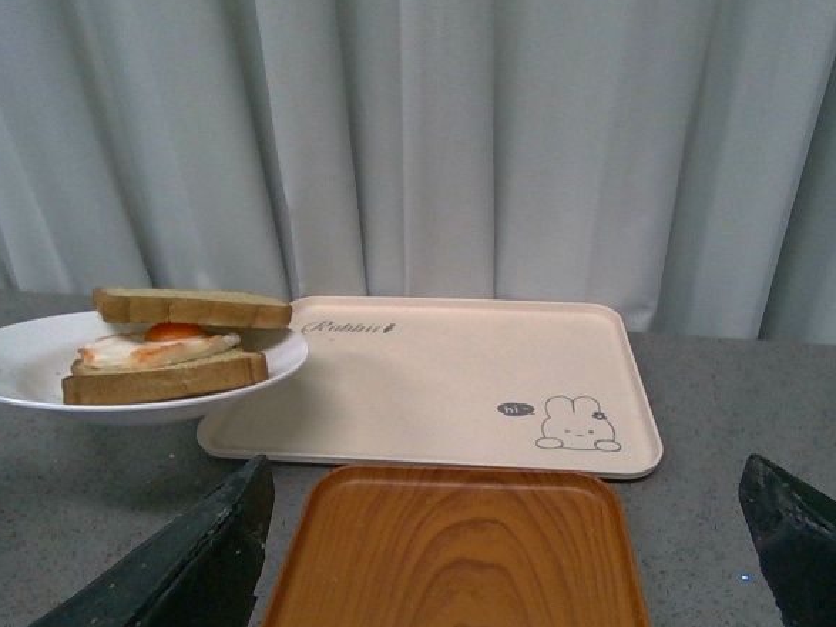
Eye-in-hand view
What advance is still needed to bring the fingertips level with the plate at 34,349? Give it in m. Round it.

~0.28 m

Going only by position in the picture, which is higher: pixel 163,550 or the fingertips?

the fingertips

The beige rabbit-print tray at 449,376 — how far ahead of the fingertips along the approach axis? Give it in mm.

~381 mm

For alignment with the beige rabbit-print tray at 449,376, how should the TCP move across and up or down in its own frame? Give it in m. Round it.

left: 0.01 m / down: 0.23 m

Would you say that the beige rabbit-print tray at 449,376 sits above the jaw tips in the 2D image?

yes

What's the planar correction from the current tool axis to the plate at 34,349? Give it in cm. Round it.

left: 32 cm / down: 14 cm

